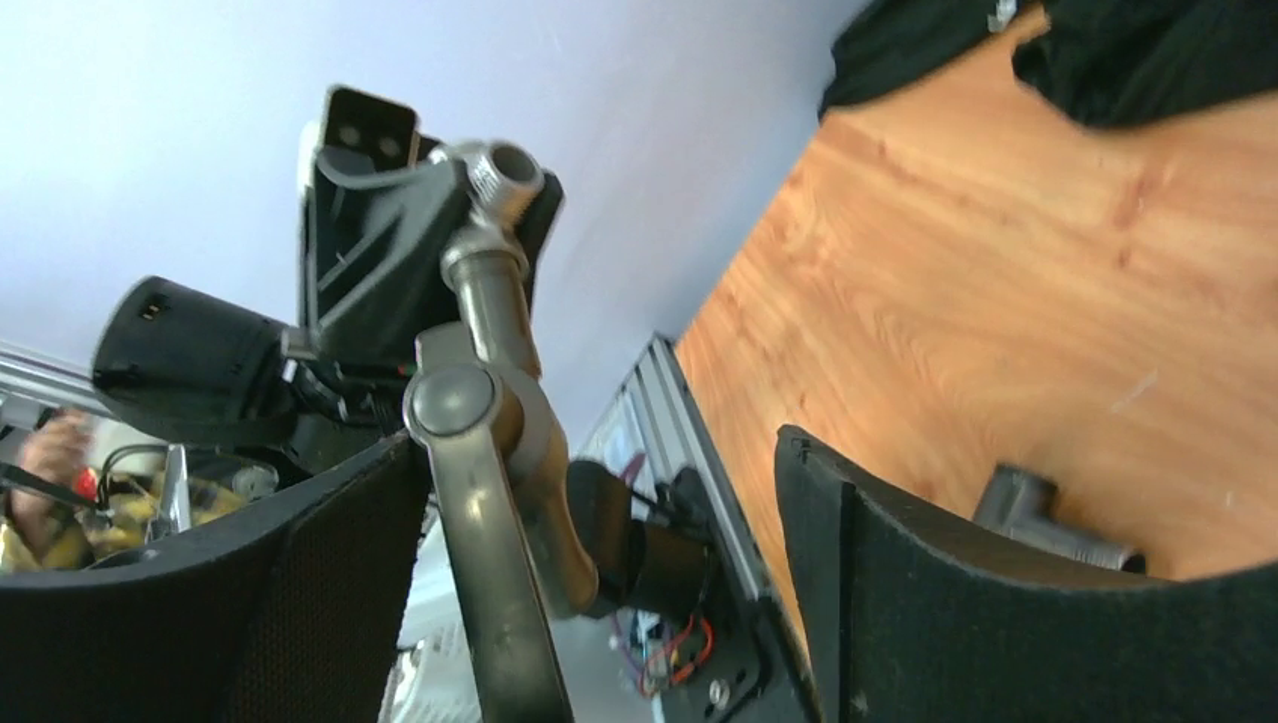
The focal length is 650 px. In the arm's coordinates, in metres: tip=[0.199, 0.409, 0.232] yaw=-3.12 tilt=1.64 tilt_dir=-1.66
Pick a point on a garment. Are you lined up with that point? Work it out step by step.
Garment: at (1134, 64)
Spot straight below the gripper: (1141, 662)
Error right in the image: about 0.144 m
Error up in the image: about 0.229 m
Image right, in the arm's axes = (cos(yaw), sin(yaw)) = (cos(-3.12), sin(-3.12)) = (-1.000, -0.022)
Image up, in the arm's axes = (-sin(yaw), cos(yaw)) = (0.022, -1.000)
Move = error right * image right + error up * image up = 0.144 * (-1.000, -0.022) + 0.229 * (0.022, -1.000) = (-0.139, -0.232) m
Goal = tip + move = (0.199, 0.409) + (-0.139, -0.232) = (0.060, 0.177) m
Length of the move = sqrt((-0.139)^2 + (-0.232)^2) = 0.270 m
Lined up (within 0.02 m)? 0.270 >= 0.02, so no
